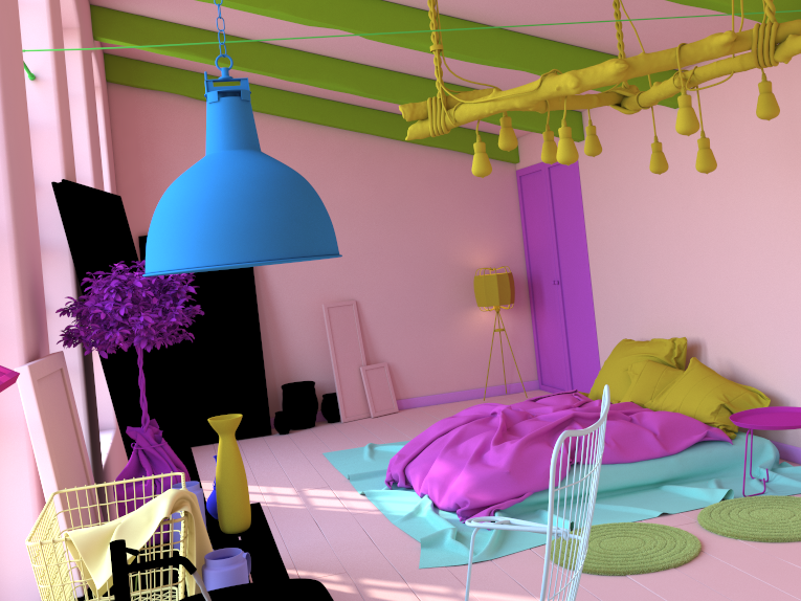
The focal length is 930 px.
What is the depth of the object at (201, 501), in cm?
303.8
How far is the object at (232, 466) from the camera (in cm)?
314.8
